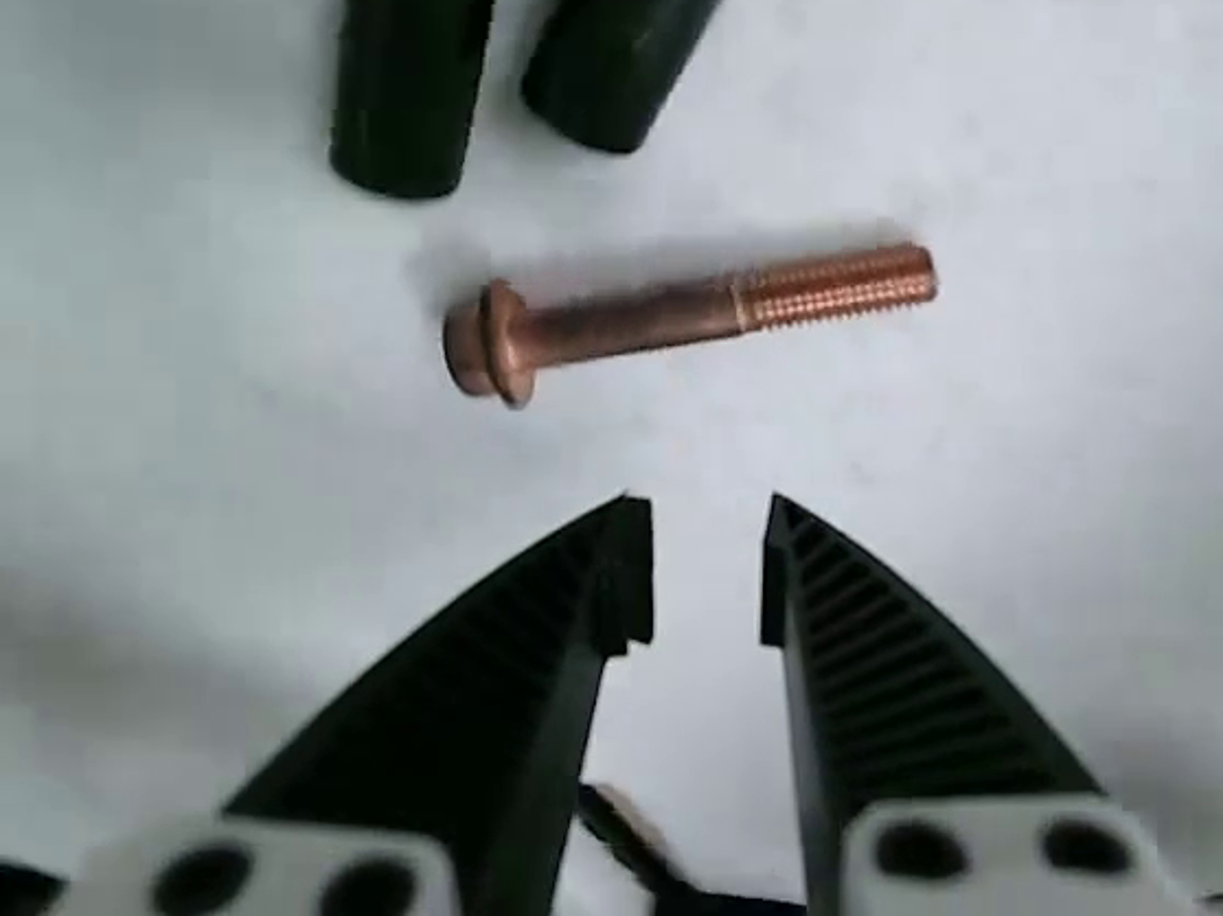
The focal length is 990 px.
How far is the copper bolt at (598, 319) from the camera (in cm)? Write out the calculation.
Physical size ~ 6.8 cm
Edge pixels: (448, 359), (877, 247)
Apparent size = sqrt((877 - 448)**2 + (359 - 247)**2) = 443 px
Depth = focal length * physical size / apparent size = 990 * 6.8 / 443 = 15.2 cm
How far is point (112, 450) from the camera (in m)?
0.20
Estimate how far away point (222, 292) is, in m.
0.17
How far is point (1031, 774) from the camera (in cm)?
8.3
